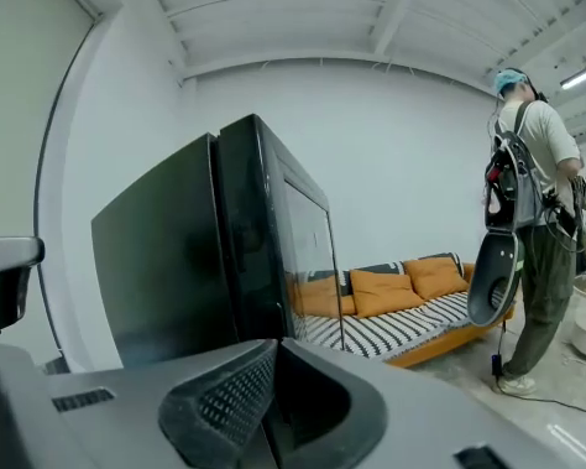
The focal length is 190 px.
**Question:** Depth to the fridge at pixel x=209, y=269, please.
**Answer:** Approximately 0.13 metres.

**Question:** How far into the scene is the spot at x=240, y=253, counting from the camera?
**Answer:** Estimated at 0.13 metres.

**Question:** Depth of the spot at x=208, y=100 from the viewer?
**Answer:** Around 1.51 metres.

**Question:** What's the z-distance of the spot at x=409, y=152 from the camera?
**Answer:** 1.60 metres from the camera.

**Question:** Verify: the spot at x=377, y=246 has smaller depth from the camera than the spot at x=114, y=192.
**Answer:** no

